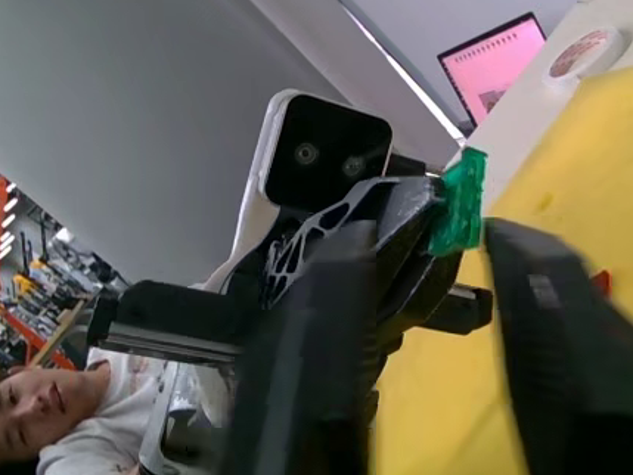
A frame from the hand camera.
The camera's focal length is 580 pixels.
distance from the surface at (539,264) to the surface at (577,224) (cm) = 36.6
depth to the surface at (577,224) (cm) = 40.6
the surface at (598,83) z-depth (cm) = 53.7
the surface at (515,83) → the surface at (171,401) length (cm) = 63.9
